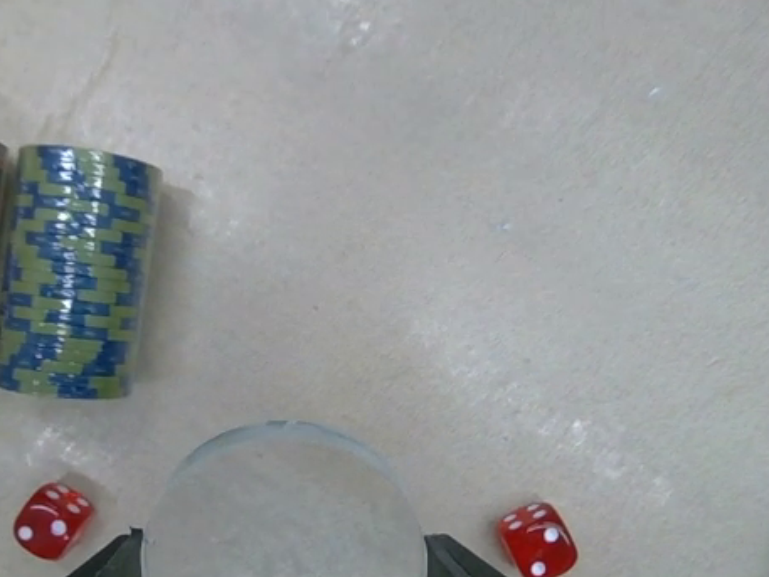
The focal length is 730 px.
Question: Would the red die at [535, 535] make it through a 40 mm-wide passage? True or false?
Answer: true

